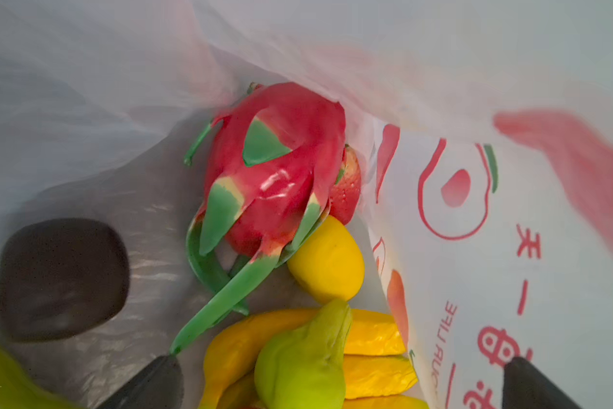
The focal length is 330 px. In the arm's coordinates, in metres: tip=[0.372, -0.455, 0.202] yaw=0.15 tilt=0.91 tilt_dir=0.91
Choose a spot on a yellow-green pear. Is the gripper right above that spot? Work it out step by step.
Yellow-green pear: pixel (304, 379)
Going straight down, the gripper lands at: (153, 293)
Error right in the image ≈ 0.063 m
Error up in the image ≈ -0.045 m
Image right, in the arm's axes = (cos(yaw), sin(yaw)) = (cos(0.15), sin(0.15)) = (0.989, 0.149)
Image up, in the arm's axes = (-sin(yaw), cos(yaw)) = (-0.149, 0.989)
Move = error right * image right + error up * image up = 0.063 * (0.989, 0.149) + (-0.045) * (-0.149, 0.989) = (0.069, -0.035) m
New position = tip + move = (0.372, -0.455) + (0.069, -0.035) = (0.441, -0.490) m
Distance to move = sqrt(0.069^2 + (-0.035)^2) = 0.077 m
Lined up (within 0.02 m)? 0.077 >= 0.02, so no
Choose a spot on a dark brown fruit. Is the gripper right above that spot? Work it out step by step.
Dark brown fruit: pixel (63, 280)
Going straight down, the gripper lands at: (153, 293)
Error right in the image ≈ -0.052 m
Error up in the image ≈ 0.017 m
Image right, in the arm's axes = (cos(yaw), sin(yaw)) = (cos(0.15), sin(0.15)) = (0.989, 0.149)
Image up, in the arm's axes = (-sin(yaw), cos(yaw)) = (-0.149, 0.989)
Move = error right * image right + error up * image up = -0.052 * (0.989, 0.149) + 0.017 * (-0.149, 0.989) = (-0.054, 0.009) m
New position = tip + move = (0.372, -0.455) + (-0.054, 0.009) = (0.318, -0.446) m
Distance to move = sqrt((-0.054)^2 + 0.009^2) = 0.055 m
Lined up (within 0.02 m)? 0.055 >= 0.02, so no
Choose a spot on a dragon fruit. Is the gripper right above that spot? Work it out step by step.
Dragon fruit: pixel (274, 172)
Going straight down, the gripper lands at: (153, 293)
Error right in the image ≈ 0.041 m
Error up in the image ≈ 0.073 m
Image right, in the arm's axes = (cos(yaw), sin(yaw)) = (cos(0.15), sin(0.15)) = (0.989, 0.149)
Image up, in the arm's axes = (-sin(yaw), cos(yaw)) = (-0.149, 0.989)
Move = error right * image right + error up * image up = 0.041 * (0.989, 0.149) + 0.073 * (-0.149, 0.989) = (0.030, 0.078) m
New position = tip + move = (0.372, -0.455) + (0.030, 0.078) = (0.402, -0.377) m
Distance to move = sqrt(0.030^2 + 0.078^2) = 0.084 m
Lined up (within 0.02 m)? 0.084 >= 0.02, so no
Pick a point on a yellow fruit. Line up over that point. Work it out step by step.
Yellow fruit: pixel (327, 261)
Going straight down, the gripper lands at: (153, 293)
Error right in the image ≈ 0.121 m
Error up in the image ≈ 0.016 m
Image right, in the arm's axes = (cos(yaw), sin(yaw)) = (cos(0.15), sin(0.15)) = (0.989, 0.149)
Image up, in the arm's axes = (-sin(yaw), cos(yaw)) = (-0.149, 0.989)
Move = error right * image right + error up * image up = 0.121 * (0.989, 0.149) + 0.016 * (-0.149, 0.989) = (0.117, 0.034) m
New position = tip + move = (0.372, -0.455) + (0.117, 0.034) = (0.489, -0.421) m
Distance to move = sqrt(0.117^2 + 0.034^2) = 0.122 m
Lined up to begin with (within 0.02 m)? 0.122 >= 0.02, so no
